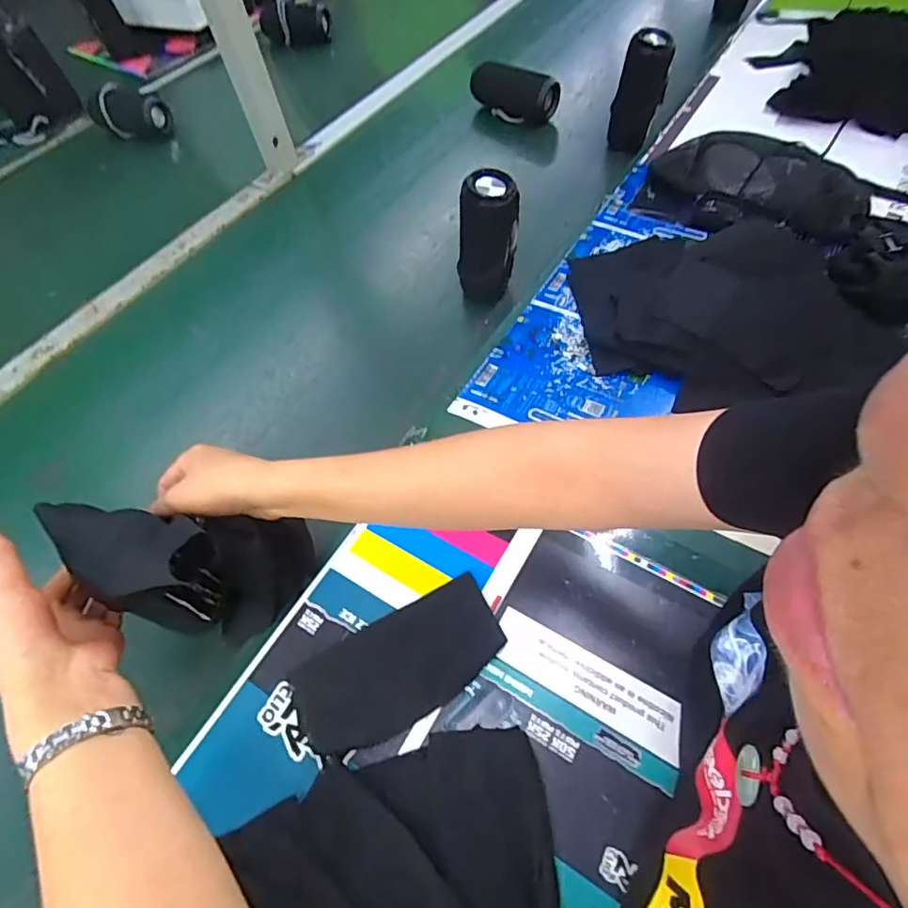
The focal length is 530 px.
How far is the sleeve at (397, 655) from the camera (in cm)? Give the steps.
Edge pixels: (298, 727), (495, 618)
True span ≈ 18.5 cm
Span in pixels = √((495 − 298)² + (727 − 618)²) = 225 px
Distance = focal length × true span / span in pixels = 530 × 18.5 / 225 = 43.6 cm
